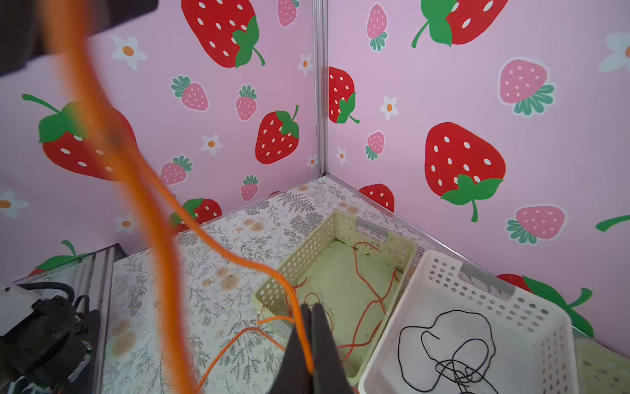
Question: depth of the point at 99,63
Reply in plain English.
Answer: The point at 99,63 appears at a camera distance of 47.3 cm.

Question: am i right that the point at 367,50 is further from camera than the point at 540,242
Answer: Yes.

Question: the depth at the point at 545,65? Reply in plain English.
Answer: The point at 545,65 lies at roughly 35.4 cm from the camera.

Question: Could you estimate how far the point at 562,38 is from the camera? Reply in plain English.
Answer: The distance from the camera to the point at 562,38 is 33.2 cm.

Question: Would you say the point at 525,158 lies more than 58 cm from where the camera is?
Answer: No.

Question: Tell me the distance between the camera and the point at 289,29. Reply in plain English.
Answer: The camera sees the point at 289,29 at a depth of 66.7 cm.

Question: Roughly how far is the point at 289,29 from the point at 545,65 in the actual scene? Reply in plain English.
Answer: The distance from the point at 289,29 to the point at 545,65 is 60.4 cm.

